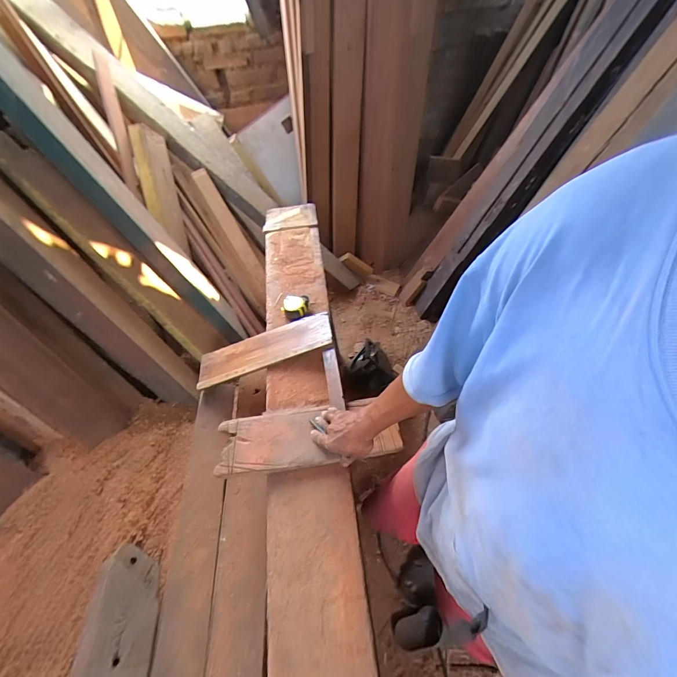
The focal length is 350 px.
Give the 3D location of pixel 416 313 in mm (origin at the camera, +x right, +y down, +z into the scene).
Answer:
(387, -125, 1742)

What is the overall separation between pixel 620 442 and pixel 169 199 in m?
1.352

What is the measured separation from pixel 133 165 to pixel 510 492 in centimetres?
129.7

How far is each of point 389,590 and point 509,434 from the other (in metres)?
1.084

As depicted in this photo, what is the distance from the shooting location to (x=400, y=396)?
543 millimetres

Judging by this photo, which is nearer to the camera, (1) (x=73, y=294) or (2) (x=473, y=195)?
(1) (x=73, y=294)

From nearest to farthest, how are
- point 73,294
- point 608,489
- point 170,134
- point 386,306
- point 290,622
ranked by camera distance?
point 608,489
point 290,622
point 73,294
point 170,134
point 386,306

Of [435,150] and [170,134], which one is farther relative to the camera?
[435,150]

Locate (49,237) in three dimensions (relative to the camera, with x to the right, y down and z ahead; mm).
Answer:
(-663, -232, 806)

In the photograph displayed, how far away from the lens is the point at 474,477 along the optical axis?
0.372 meters

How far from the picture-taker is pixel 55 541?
72.7cm

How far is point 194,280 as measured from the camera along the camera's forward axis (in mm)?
1164

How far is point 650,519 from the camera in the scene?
193mm

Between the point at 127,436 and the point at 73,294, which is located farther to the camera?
the point at 127,436

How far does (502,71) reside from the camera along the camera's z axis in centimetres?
176.7

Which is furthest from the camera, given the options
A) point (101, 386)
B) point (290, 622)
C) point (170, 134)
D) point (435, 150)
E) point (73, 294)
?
point (435, 150)

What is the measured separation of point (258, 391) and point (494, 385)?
78.9cm

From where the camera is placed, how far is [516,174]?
1243 mm

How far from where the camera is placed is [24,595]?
2.191 feet

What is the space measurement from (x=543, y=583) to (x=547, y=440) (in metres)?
0.142

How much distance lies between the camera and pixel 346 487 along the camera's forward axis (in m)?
0.730

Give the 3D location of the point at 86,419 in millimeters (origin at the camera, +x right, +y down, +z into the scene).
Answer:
(-625, 202, 872)

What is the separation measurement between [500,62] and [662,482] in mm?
2245
